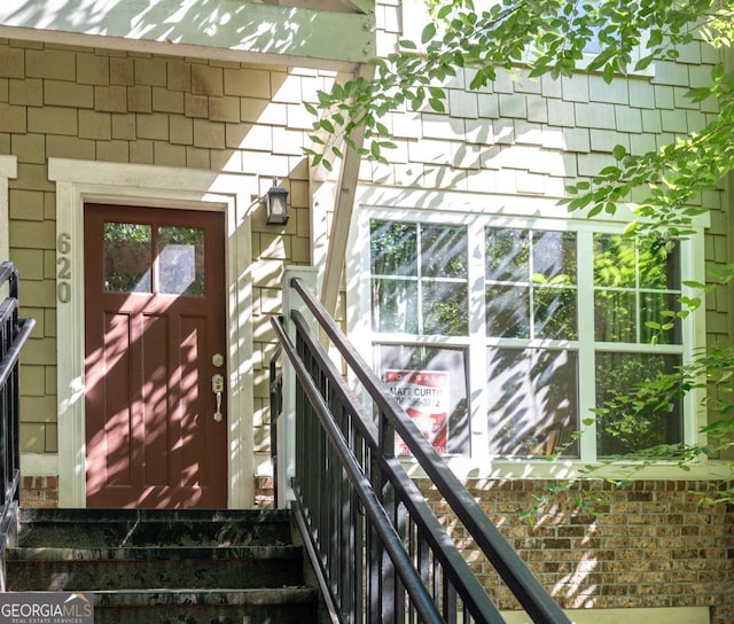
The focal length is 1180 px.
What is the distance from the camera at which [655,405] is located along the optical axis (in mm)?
7680

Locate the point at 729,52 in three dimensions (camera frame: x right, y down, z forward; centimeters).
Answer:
(245, -175, 793)

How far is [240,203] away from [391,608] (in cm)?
388

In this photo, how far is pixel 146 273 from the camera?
6.67m

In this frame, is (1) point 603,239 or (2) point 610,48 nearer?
(2) point 610,48

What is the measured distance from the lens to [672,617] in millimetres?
7395

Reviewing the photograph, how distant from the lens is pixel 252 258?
6.77 m

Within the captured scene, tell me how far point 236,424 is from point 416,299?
1.37m

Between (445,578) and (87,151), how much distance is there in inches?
171

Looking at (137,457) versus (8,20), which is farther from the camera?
(137,457)

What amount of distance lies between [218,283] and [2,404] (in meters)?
2.58

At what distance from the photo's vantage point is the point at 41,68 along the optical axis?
6.50 meters

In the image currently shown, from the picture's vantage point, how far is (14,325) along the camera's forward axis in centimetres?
485

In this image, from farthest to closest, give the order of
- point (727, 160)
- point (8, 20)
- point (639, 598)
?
point (639, 598) > point (727, 160) > point (8, 20)

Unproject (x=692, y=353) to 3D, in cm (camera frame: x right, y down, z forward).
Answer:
(213, 27, 770)

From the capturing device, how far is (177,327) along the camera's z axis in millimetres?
6680

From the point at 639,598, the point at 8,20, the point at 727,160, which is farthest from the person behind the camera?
the point at 639,598

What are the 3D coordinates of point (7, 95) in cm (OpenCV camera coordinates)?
(-196, -118, 643)

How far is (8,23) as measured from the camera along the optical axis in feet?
16.9

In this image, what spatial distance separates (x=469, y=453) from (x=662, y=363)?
4.98 ft

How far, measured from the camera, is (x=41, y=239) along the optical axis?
638 cm

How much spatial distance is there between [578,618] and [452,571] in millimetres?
4766

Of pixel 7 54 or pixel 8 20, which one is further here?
pixel 7 54
